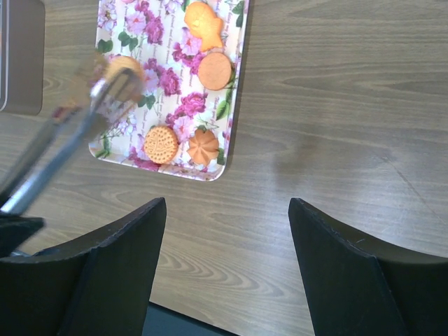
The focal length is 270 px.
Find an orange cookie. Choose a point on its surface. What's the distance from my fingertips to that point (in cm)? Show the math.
Where the fingertips would meet: pixel (224, 200), depth ≈ 14.9 cm
Orange cookie: pixel (161, 146), depth ≈ 34.8 cm
Forward = object depth − fingertip depth = 34.8 − 14.9 = 19.9 cm
Right of the fingertips ≈ -8.2 cm
Down from the fingertips ≈ -4.6 cm
Distance = √(forward² + right² + down²) = √(19.9² + (-8.2)² + (-4.6)²) = 22.0 cm
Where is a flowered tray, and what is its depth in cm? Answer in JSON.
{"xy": [145, 31], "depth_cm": 35.7}
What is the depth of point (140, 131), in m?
0.371
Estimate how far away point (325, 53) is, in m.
0.285
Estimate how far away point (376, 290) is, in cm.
6.1
